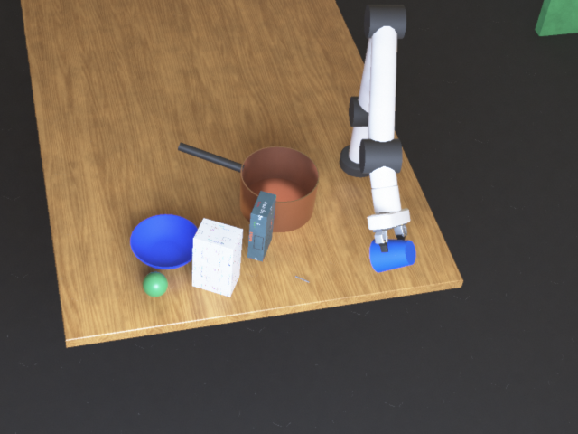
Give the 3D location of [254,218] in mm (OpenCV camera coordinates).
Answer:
(-83, 3, 2475)

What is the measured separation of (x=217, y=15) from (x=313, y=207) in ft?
2.838

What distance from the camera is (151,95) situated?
9.728 feet

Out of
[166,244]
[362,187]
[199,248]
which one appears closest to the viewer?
[199,248]

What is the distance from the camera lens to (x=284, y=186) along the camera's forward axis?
9.047 feet

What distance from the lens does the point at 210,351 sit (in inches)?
124.58

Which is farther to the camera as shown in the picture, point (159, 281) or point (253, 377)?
point (253, 377)

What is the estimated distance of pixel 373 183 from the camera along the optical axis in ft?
7.824

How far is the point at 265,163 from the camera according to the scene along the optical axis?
107.40 inches

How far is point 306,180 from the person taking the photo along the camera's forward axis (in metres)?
2.732

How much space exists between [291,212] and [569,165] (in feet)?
5.371

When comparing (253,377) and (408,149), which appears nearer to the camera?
(253,377)

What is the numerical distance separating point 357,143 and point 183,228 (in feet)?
1.695

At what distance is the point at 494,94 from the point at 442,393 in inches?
56.81

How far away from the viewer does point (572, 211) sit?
369.5 cm

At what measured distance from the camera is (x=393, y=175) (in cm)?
237.8

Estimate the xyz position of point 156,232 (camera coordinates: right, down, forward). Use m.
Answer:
(-0.330, 0.039, 2.600)
